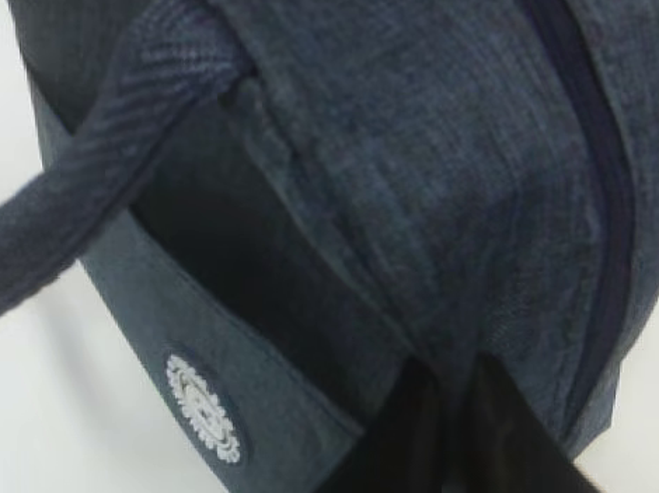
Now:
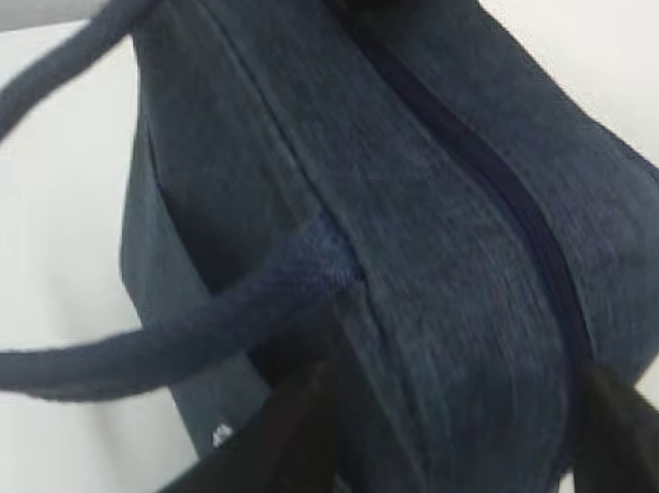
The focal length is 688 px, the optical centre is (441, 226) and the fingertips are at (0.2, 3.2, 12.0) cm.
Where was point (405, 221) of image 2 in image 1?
[325, 8]
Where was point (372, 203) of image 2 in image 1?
out of view
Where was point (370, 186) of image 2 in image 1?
out of view
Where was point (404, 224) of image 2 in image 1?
[323, 11]
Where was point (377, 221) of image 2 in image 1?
[276, 3]
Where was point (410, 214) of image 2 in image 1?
out of view
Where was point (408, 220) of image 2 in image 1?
[330, 5]
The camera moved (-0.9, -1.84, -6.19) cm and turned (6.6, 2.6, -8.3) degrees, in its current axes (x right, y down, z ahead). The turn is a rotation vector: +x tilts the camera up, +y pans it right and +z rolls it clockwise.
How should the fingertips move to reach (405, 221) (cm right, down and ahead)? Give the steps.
In image 1: (325, 8)
Lens distortion: small
With the camera's turn undone = (325, 8) rotated by (-6.6, -2.6, 8.3) degrees = (323, 75)
Disparity in y = 75 − 221 = -146 px
Pixels from centre = 75 − 226 = -151 px
Depth = (focal length × move down − pixels from centre × move ahead) ÷ disparity = (688 × (-1.84) − (-151) × (-6.19)) ÷ (-146) = (-1265.92 − 934.69) ÷ (-146) = -2200.61 ÷ (-146) = 15.1 cm
Right of the camera = (x − centre x) × depth ÷ focal length = (405 − 441) × 15.1 ÷ 688 = -0.8 cm
Down from the camera = (y − centre y) × depth ÷ focal length = (221 − 226) × 15.1 ÷ 688 = -0.1 cm
Offset = (right, down, depth) − fingertips = (-0.8, -0.1, 15.1) − (0.2, 3.2, 12.0) = (-1.0, -3.3, 3.1) cm
Would closing now pinch that exact spot? no
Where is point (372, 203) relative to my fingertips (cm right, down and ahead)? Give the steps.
In image 1: out of view, so can't triangulate
Depth ≈ 15.5 cm
Right of the camera = (x − centre x) × depth ÷ focal length = (372 − 441) × 15.5 ÷ 688 = -1.6 cm
Down from the camera = (y − centre y) × depth ÷ focal length = (203 − 226) × 15.5 ÷ 688 = -0.5 cm
Offset = (right, down, depth) − fingertips = (-1.6, -0.5, 15.5) − (0.2, 3.2, 12.0) = (-1.8, -3.7, 3.5) cm
Would closing now pinch that exact spot? no
